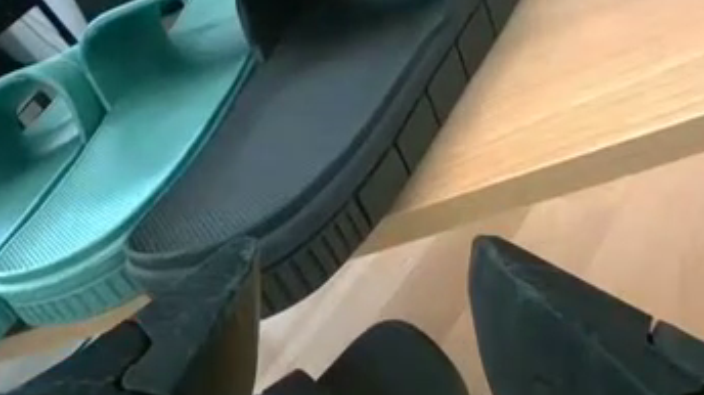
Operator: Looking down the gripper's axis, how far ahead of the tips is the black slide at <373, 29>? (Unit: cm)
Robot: 15.1 cm.
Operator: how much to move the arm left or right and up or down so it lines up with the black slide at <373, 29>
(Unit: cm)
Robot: Right 2.0 cm, up 1.6 cm.
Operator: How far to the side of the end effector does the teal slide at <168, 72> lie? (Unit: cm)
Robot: Left 7.1 cm.
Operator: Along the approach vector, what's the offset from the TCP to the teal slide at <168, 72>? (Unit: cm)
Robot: 22.5 cm.
